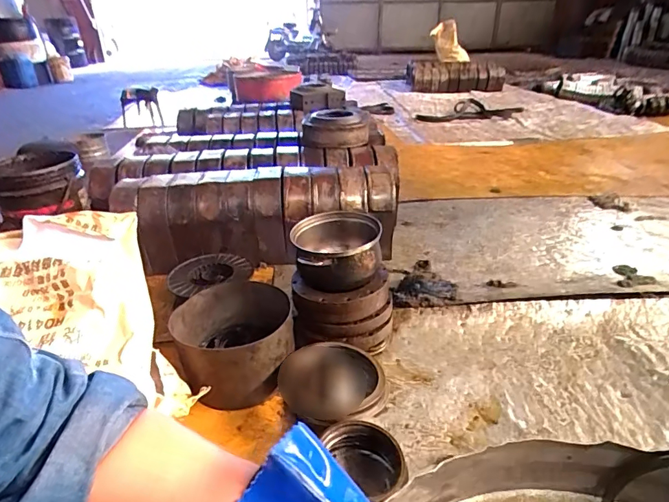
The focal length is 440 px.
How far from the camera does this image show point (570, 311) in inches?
45.94

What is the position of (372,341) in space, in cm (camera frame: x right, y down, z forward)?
(8.8, 20.8, 101.4)

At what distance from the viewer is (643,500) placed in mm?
459

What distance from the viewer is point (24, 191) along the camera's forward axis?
147.5cm

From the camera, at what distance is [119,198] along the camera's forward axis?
59.11 inches

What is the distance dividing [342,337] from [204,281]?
0.450 m

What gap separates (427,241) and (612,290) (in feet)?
1.908

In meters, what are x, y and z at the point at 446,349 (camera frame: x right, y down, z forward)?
(0.267, 0.236, 1.057)

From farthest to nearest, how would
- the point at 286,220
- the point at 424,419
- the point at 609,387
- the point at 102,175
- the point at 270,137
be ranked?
1. the point at 270,137
2. the point at 102,175
3. the point at 286,220
4. the point at 609,387
5. the point at 424,419

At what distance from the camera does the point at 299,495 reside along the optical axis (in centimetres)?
27.8

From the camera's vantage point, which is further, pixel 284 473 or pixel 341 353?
pixel 341 353

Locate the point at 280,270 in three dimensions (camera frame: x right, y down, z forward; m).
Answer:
(-0.170, 0.062, 1.396)

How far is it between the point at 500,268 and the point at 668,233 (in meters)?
0.871

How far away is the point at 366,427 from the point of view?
78.6 centimetres

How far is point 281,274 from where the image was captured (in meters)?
1.378

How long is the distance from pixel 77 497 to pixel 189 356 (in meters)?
0.617

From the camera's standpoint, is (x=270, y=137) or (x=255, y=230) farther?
(x=270, y=137)

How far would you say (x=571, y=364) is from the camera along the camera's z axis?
104.5cm

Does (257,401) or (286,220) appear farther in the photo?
(286,220)

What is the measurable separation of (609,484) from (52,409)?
0.509 m

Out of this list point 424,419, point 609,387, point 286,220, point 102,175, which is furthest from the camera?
point 102,175

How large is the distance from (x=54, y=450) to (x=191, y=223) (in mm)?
1178

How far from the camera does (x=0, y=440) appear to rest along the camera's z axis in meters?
0.260
